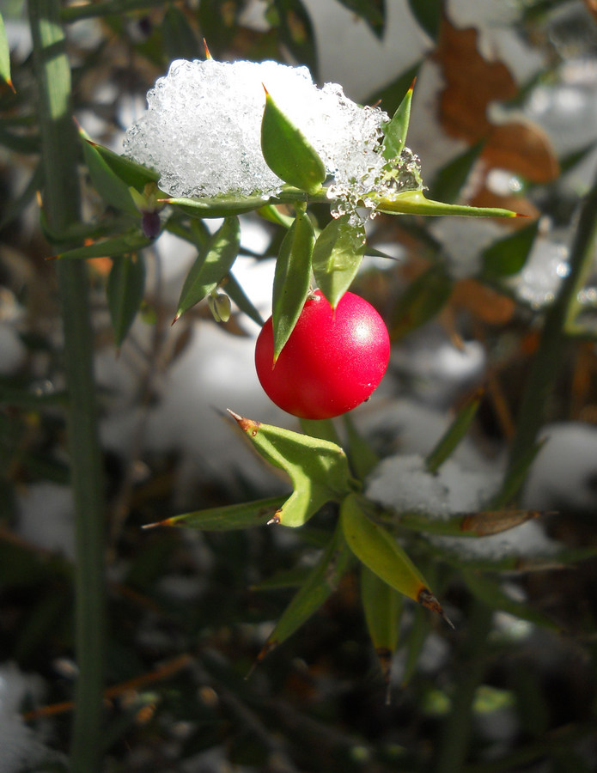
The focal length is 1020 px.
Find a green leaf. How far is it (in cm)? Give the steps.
Pixel: (435, 206)
Endpoints: (369, 196), (519, 215)
Span in pixels = √((519 - 369)² + (215 - 196)²) = 151 px
Real span ≈ 1.3 cm
Distance = focal length × real span / span in pixels = 1020 × 1.3 / 151 = 8.8 cm
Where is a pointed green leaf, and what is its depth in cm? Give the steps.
Pixel: (292, 279)
Endpoints: (275, 360), (304, 212)
Span in pixels = √((304 - 275)² + (360 - 212)²) = 151 px
Real span ≈ 1.3 cm
Distance = focal length × real span / span in pixels = 1020 × 1.3 / 151 = 8.8 cm
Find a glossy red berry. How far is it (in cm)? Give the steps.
Pixel: (325, 357)
Endpoints: (269, 395), (382, 321)
Span in pixels = √((382 - 269)² + (395 - 321)²) = 135 px
Real span ≈ 1.2 cm
Distance = focal length × real span / span in pixels = 1020 × 1.2 / 135 = 9.1 cm
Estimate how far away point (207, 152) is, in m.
0.09
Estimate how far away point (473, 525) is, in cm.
10.4
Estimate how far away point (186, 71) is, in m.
0.10
